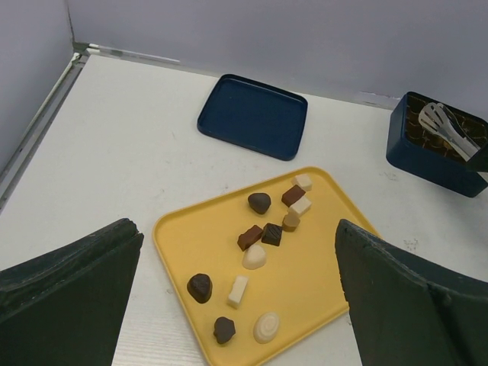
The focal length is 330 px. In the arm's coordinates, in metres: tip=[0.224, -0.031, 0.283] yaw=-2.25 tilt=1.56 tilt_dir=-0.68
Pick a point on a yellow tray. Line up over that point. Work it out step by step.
Yellow tray: pixel (295, 285)
Where the gripper would land: (189, 356)
Error right in the picture ≈ 0.129 m
Error up in the picture ≈ 0.092 m
Picture right, in the arm's axes = (cos(yaw), sin(yaw)) = (cos(-2.25), sin(-2.25)) = (-0.628, -0.778)
Picture up, in the arm's axes = (-sin(yaw), cos(yaw)) = (0.778, -0.628)
Move = error right × picture right + error up × picture up = 0.129 × (-0.628, -0.778) + 0.092 × (0.778, -0.628) = (-0.009, -0.158) m
Target = tip + move = (0.224, -0.031) + (-0.009, -0.158) = (0.215, -0.189) m
Distance to move = √((-0.009)² + (-0.158)²) = 0.158 m
Lined up before the move (within 0.02 m)? 0.158 ≥ 0.02, so no
